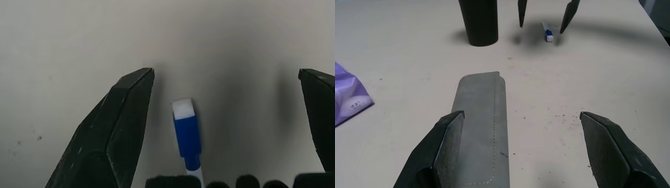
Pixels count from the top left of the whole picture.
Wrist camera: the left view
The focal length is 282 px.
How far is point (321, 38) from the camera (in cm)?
17.4
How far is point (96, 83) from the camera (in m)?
0.156
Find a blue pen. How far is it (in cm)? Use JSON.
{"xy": [185, 135], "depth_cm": 16.0}
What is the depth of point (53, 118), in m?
0.156
